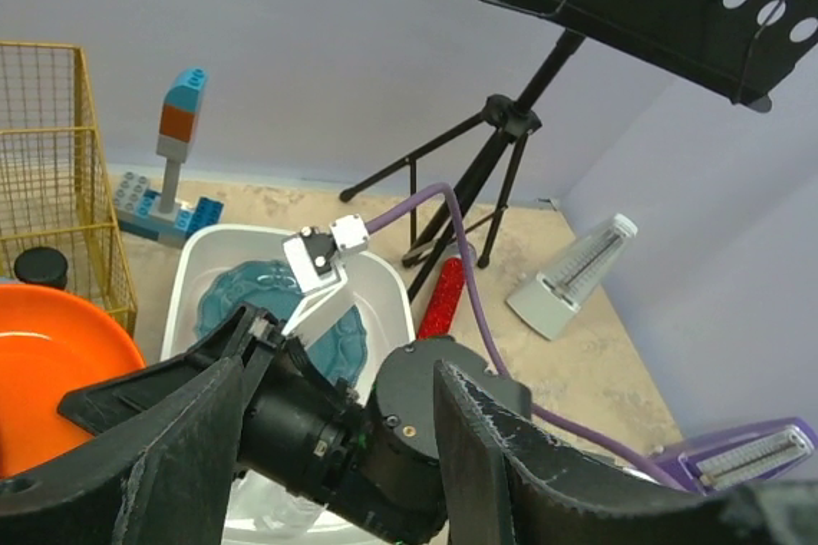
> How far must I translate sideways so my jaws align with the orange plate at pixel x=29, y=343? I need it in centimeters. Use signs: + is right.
-18.2
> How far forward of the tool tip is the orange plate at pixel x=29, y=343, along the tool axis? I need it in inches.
4.0
